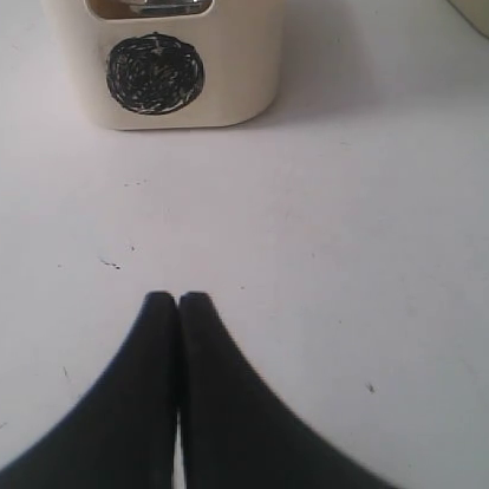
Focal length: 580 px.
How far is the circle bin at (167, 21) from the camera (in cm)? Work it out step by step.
Real span ~ 15.5 cm
Edge pixels: (51, 25), (282, 25)
Apparent span = 282 - 51 = 231 px
Distance = focal length * real span / apparent span = 580 * 15.5 / 231 = 38.9 cm
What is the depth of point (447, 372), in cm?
25.8
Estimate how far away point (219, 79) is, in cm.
39.2
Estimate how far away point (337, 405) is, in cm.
25.1
